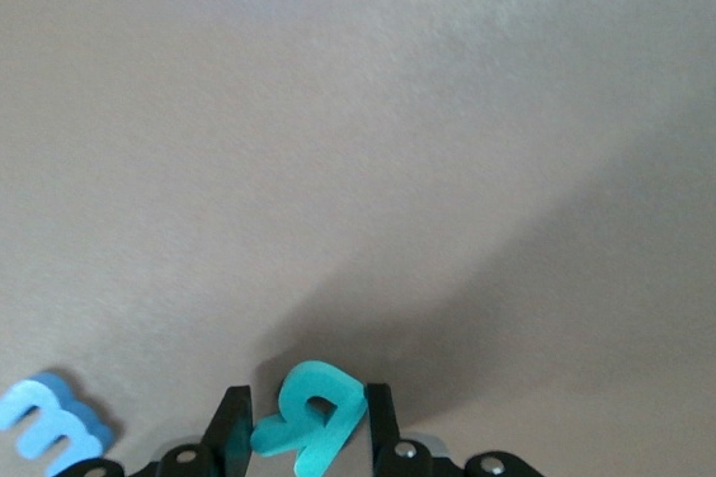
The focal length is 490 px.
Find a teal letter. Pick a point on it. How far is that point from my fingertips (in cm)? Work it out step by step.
Where the fingertips would meet: at (308, 407), depth ≈ 16.4 cm
Teal letter: at (309, 419), depth ≈ 14.8 cm
Forward = object depth − fingertip depth = 14.8 − 16.4 = -1.6 cm
Right of the fingertips ≈ 0.1 cm
Down from the fingertips ≈ -0.2 cm
Straight-line distance = √(forward² + right² + down²) = √((-1.6)² + 0.1² + (-0.2)²) = 1.6 cm
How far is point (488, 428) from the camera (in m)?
0.161
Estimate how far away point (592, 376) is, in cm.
15.7
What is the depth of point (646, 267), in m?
0.153
